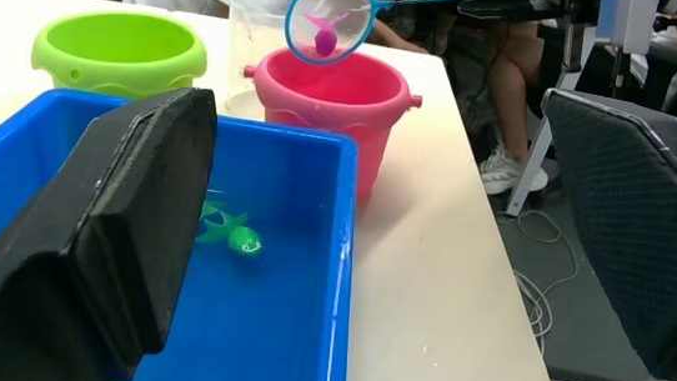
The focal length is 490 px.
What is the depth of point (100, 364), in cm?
6.4
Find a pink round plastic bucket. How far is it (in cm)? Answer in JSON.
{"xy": [315, 103], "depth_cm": 31.0}
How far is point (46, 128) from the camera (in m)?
0.277
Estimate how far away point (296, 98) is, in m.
0.313
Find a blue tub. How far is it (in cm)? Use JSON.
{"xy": [260, 324], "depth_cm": 24.7}
